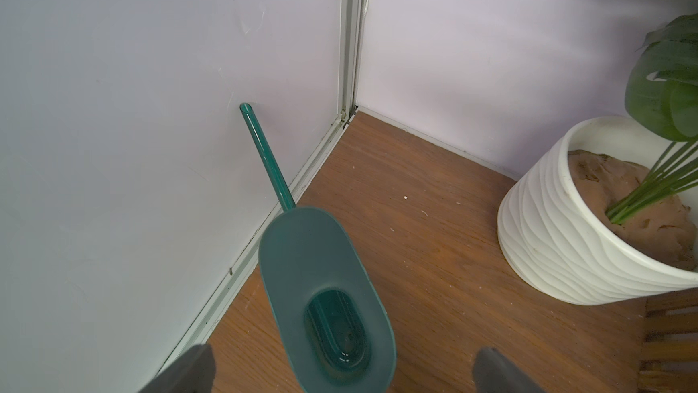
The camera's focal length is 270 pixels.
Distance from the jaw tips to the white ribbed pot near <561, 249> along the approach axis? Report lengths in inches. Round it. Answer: 8
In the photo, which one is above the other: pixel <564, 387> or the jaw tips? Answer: the jaw tips
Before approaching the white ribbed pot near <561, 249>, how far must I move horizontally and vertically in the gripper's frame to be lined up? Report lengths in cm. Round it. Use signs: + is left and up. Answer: [-26, -11]
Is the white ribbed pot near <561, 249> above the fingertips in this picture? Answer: yes
